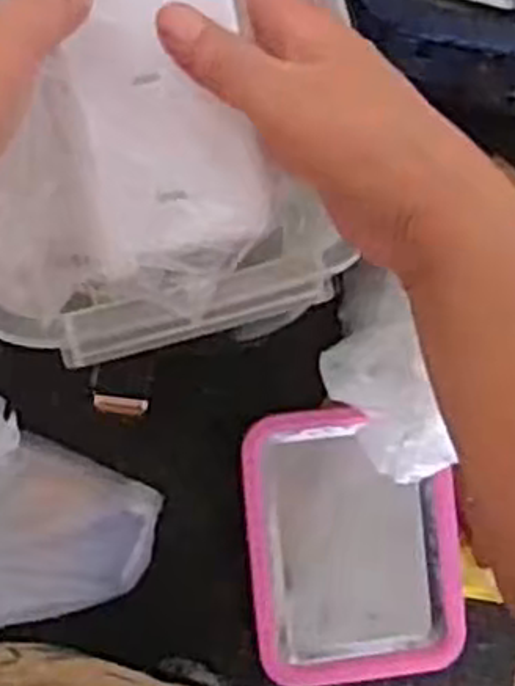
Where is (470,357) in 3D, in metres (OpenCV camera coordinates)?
(0.068, 0.004, 0.336)

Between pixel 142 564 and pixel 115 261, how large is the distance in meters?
0.509

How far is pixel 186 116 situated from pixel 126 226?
0.148ft

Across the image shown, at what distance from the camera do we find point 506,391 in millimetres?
329

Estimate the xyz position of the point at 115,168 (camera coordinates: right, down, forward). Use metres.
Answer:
(-0.051, -0.063, 0.378)

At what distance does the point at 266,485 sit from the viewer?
0.858 m

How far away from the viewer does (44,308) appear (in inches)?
15.67

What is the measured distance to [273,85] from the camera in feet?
1.136

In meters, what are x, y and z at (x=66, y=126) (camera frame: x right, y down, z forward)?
(-0.069, -0.079, 0.381)

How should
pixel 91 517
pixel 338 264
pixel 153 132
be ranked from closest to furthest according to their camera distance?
pixel 153 132 < pixel 338 264 < pixel 91 517

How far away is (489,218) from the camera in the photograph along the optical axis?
0.332 metres

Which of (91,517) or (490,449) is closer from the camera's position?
(490,449)

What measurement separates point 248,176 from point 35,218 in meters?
0.082

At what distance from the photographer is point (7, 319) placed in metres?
0.404

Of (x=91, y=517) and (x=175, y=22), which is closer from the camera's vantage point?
(x=175, y=22)

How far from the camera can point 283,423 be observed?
2.780 feet

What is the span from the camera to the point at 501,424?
33.2cm

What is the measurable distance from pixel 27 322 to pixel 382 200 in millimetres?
146

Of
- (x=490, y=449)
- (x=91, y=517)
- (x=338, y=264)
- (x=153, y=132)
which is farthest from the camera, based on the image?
(x=91, y=517)

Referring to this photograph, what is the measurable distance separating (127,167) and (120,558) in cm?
49.4

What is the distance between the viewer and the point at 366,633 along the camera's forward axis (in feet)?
2.958
